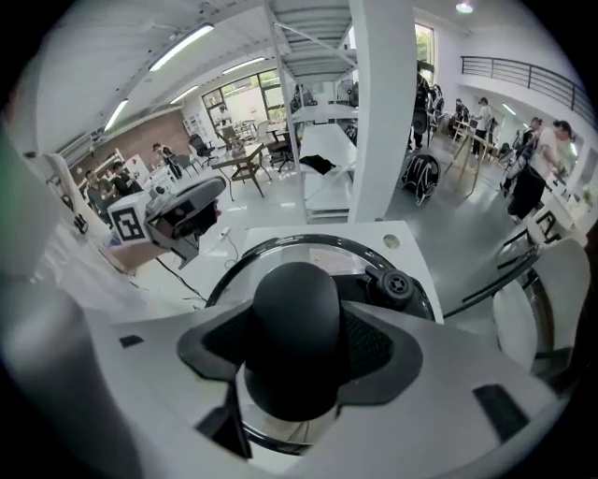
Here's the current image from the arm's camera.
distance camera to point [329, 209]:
1.39 m.
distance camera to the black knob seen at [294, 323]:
0.09 m.
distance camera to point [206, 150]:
3.91 m.
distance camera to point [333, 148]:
1.29 m.
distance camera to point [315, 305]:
0.09 m.
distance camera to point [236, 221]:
1.74 m.
